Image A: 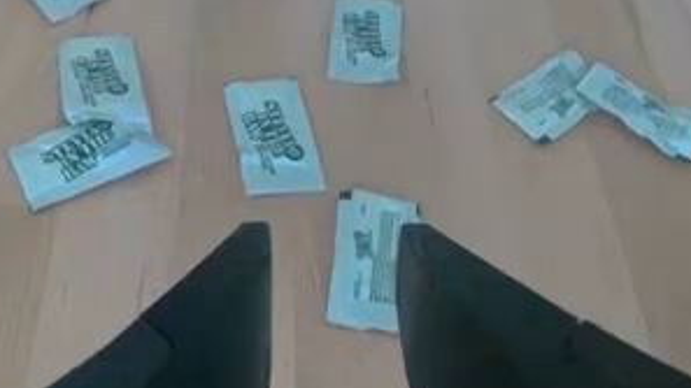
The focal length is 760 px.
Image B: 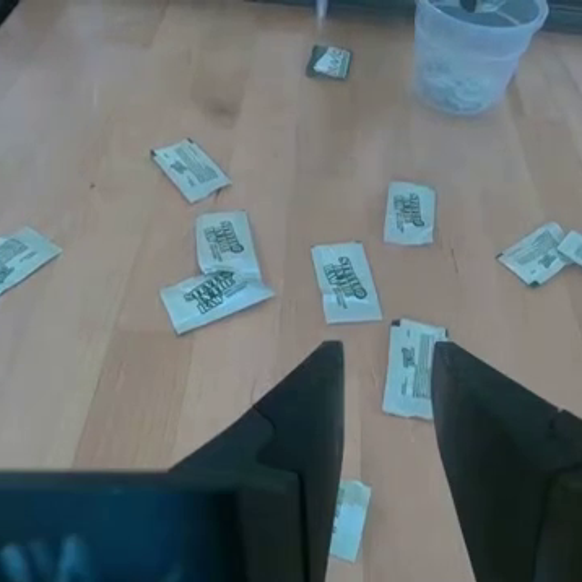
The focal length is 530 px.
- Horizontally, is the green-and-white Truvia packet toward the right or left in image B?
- right
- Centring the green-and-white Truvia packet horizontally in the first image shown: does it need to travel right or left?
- right
